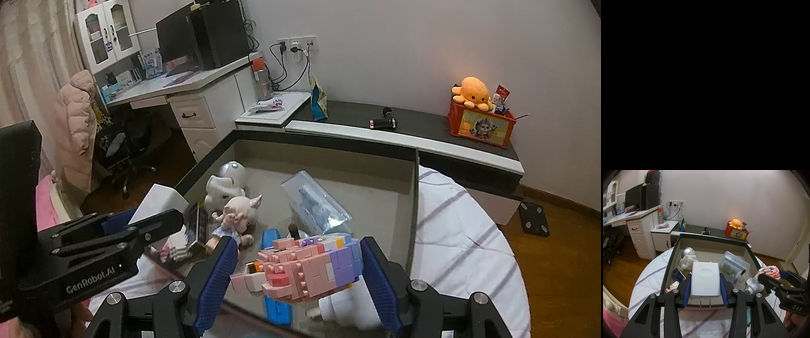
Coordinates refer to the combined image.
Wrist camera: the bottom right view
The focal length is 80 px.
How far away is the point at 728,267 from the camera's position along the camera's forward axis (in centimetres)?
22.8

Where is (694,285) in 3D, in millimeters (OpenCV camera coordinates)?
(-13, 40, 97)

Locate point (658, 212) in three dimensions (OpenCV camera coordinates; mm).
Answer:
(-697, -640, 924)

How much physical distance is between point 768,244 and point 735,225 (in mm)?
1192

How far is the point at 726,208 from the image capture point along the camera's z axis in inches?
41.17

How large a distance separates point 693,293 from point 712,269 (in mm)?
42

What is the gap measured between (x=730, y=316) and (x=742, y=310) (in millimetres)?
153

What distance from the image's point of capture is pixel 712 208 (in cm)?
105.1

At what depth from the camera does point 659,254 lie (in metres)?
1.182

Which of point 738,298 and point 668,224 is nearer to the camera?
point 738,298

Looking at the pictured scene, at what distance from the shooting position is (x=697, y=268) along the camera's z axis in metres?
0.111

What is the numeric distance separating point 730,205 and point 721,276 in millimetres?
1248

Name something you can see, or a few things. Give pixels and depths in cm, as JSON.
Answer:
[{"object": "dark-rimmed box", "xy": [670, 260], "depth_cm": 18.7}, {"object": "bed", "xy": [645, 280], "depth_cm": 17.7}, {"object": "white plug-in charger", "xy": [705, 280], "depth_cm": 10.2}]

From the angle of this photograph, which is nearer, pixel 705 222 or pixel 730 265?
pixel 730 265

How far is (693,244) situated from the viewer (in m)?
0.306

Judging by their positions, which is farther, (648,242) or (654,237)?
(654,237)

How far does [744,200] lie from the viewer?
0.914 meters

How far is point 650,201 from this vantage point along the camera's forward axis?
0.708m
